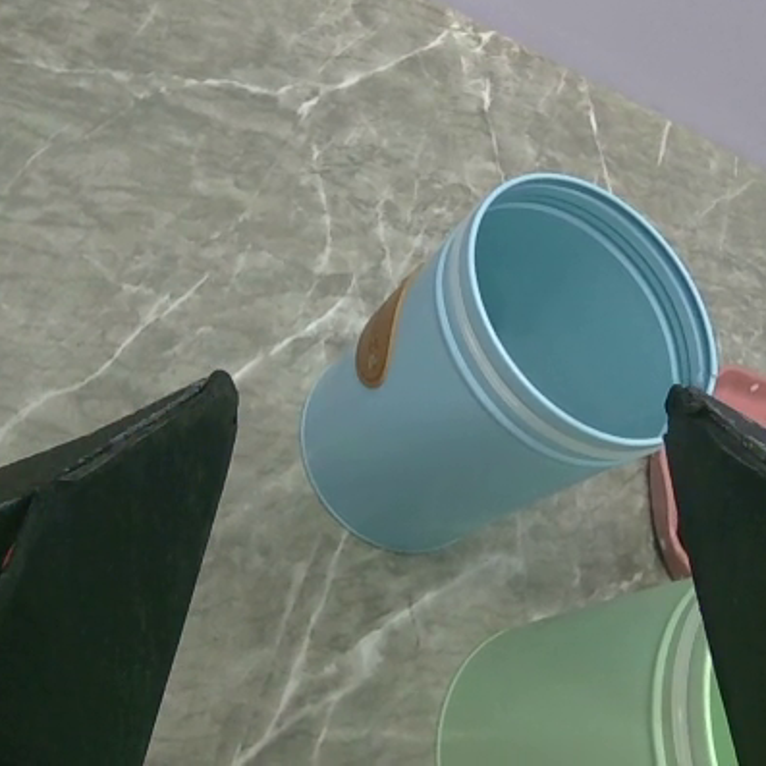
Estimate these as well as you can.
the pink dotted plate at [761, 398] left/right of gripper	right
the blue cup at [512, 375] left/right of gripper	right
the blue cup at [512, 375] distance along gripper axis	5 cm
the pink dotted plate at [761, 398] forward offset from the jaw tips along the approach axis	20 cm
